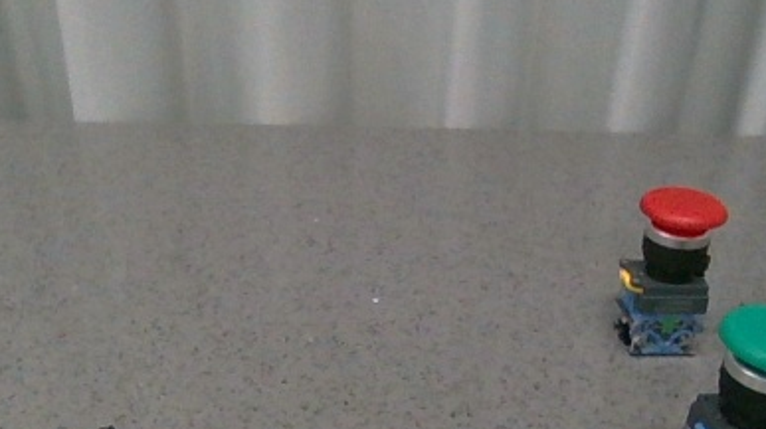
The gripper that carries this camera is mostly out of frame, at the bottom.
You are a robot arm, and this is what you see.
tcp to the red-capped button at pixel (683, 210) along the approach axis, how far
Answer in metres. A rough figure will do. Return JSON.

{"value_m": 0.25}

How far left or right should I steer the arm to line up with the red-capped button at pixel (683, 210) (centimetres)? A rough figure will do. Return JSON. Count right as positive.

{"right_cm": 13}

